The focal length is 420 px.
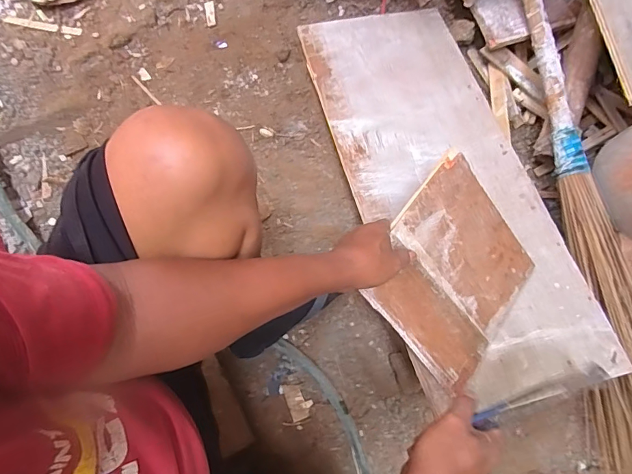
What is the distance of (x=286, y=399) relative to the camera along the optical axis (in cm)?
77.0

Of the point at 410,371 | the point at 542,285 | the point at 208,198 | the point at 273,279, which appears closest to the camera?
the point at 208,198

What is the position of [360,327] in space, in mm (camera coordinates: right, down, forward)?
(83, 170, 787)

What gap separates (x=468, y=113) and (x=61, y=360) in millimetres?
804

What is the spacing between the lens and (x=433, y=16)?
95.5cm

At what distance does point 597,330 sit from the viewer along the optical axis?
659 millimetres

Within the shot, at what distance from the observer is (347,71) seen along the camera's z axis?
855 millimetres

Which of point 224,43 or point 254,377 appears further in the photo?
point 224,43

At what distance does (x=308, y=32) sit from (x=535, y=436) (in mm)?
902

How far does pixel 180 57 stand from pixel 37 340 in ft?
2.718

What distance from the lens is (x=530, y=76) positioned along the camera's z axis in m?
0.894

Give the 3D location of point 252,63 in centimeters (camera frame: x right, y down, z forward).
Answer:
(-14.0, -37.7, 91.4)

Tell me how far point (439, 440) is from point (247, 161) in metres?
0.332

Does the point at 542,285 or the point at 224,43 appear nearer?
the point at 542,285

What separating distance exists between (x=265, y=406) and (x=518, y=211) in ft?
1.871

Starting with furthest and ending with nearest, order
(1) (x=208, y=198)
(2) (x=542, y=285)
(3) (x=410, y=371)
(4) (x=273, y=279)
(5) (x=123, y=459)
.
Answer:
(3) (x=410, y=371)
(2) (x=542, y=285)
(4) (x=273, y=279)
(1) (x=208, y=198)
(5) (x=123, y=459)

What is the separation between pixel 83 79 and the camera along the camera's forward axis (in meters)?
0.894

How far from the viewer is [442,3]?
3.177 feet

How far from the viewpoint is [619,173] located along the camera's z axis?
708mm

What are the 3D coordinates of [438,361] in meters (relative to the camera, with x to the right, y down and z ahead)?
(0.161, 0.165, 0.556)

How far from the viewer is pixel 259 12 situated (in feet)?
3.088

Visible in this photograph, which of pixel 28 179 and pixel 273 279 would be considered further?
pixel 28 179

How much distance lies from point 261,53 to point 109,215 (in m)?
0.693
